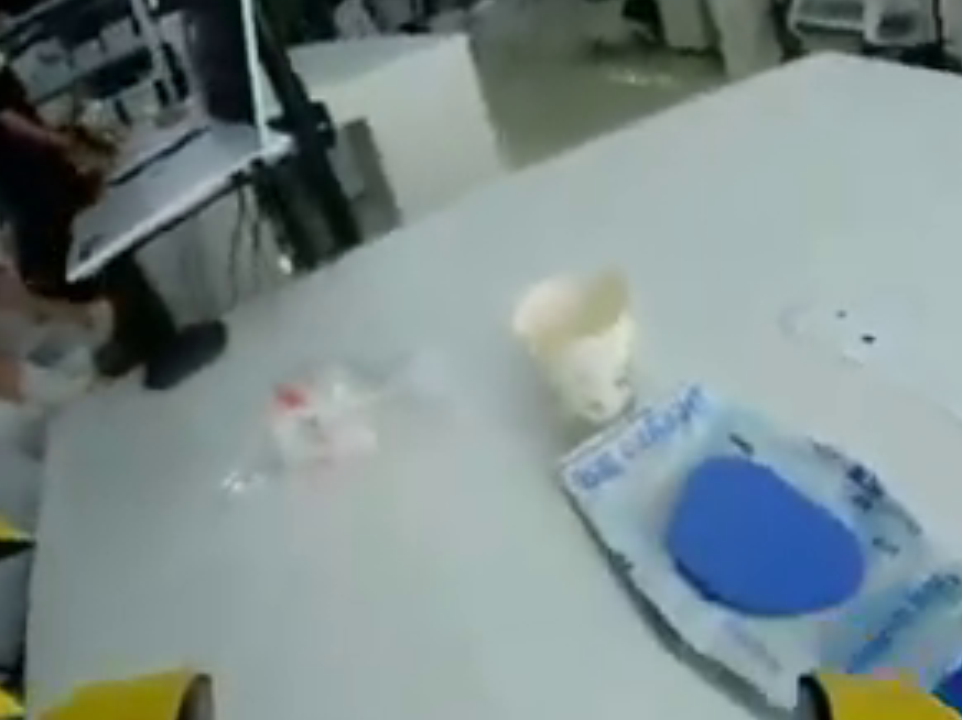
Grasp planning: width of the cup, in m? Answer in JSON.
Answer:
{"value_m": 0.057}
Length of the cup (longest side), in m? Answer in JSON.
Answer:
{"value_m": 0.086}
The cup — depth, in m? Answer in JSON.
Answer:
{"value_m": 0.405}
